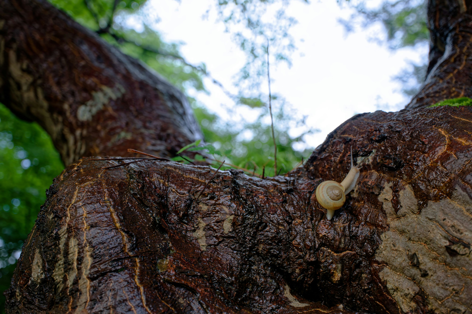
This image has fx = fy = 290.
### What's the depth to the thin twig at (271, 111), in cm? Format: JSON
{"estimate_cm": 21.9}

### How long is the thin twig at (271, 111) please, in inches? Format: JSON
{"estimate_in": 4.1}

